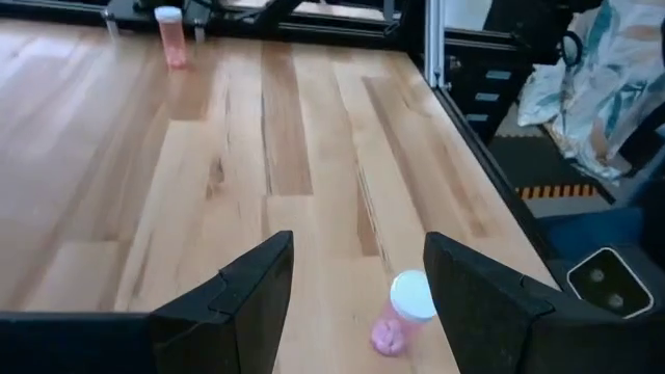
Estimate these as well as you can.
Q1. Tell me how the hand must move, in its own frame, to be at the pink medicine bottle at pixel (409, 311).
(A) right 2.7cm, up 5.8cm, forward 3.9cm (B) left 2.7cm, down 5.8cm, forward 3.9cm (C) right 2.7cm, down 5.8cm, forward 3.9cm (D) left 2.7cm, up 5.8cm, forward 3.9cm
A1. C

